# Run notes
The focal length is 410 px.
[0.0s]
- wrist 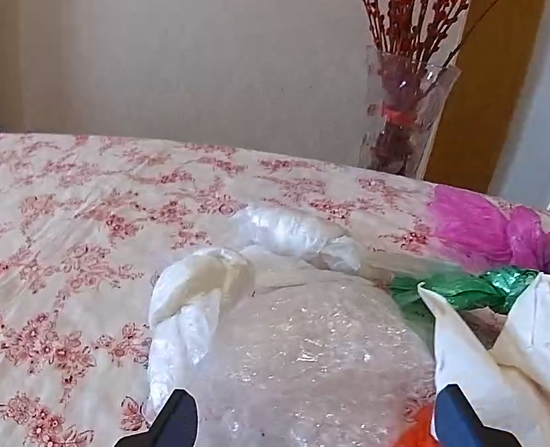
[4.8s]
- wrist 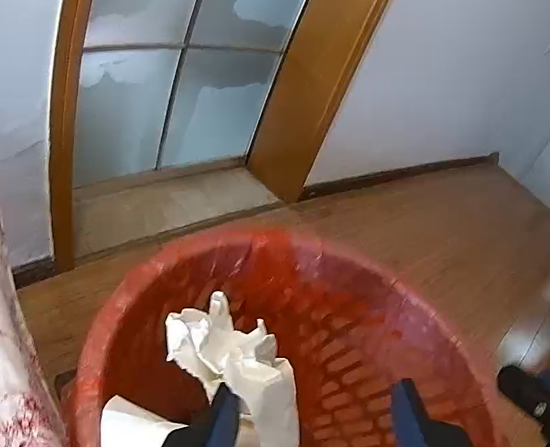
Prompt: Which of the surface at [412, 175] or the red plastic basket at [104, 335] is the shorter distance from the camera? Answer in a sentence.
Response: For the surface at [412, 175] versus the red plastic basket at [104, 335], closer to the camera is the red plastic basket at [104, 335].

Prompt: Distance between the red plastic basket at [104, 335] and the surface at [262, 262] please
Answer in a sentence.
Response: The distance separating the red plastic basket at [104, 335] and the surface at [262, 262] is roughly 0.140 m.

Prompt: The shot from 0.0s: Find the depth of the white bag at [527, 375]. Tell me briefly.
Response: The white bag at [527, 375] sits 0.144 m from the camera.

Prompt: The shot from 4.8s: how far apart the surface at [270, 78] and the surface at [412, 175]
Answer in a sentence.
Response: A string stretched from the surface at [270, 78] to the surface at [412, 175] would measure 1.236 m.

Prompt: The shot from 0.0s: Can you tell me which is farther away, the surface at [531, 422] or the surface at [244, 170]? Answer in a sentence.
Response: Between the surface at [531, 422] and the surface at [244, 170], the greater distance from the camera belongs to the surface at [244, 170].

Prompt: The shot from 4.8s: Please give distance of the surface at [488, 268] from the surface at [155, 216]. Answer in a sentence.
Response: The Euclidean distance from the surface at [488, 268] to the surface at [155, 216] measures 1.630 m.

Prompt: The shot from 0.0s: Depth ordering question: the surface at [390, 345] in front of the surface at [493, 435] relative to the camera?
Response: no

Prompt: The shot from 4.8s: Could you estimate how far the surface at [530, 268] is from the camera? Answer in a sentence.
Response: The range from the camera to the surface at [530, 268] is 2.151 m.

